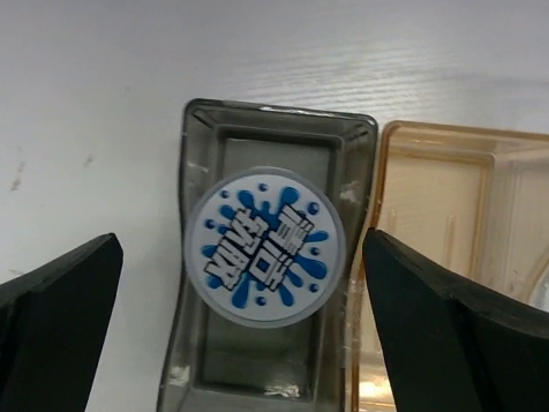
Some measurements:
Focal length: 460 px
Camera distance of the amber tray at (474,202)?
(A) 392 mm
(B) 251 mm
B
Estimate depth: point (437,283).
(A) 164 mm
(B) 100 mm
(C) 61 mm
B
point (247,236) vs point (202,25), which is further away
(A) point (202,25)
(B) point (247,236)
A
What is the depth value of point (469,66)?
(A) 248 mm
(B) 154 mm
A
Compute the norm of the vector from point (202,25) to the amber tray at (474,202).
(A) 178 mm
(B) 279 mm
A
